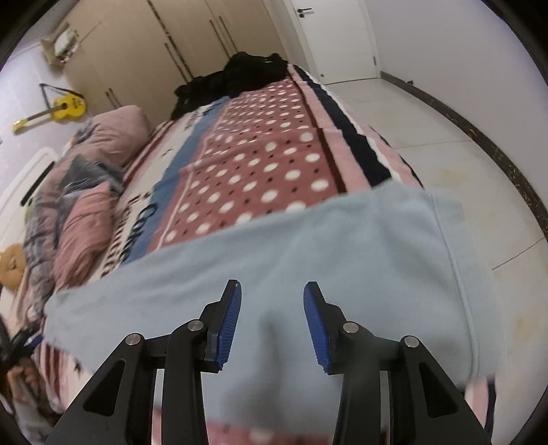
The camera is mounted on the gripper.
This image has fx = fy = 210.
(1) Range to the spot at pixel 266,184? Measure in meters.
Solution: 0.264 meters.
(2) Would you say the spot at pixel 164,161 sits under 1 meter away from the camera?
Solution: Yes.
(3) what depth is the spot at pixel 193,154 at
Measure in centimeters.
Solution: 44.8 centimeters.
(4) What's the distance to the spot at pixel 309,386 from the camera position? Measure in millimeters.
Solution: 112 millimeters.
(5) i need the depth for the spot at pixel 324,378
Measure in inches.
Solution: 4.4 inches.
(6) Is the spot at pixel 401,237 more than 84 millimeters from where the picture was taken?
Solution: Yes.
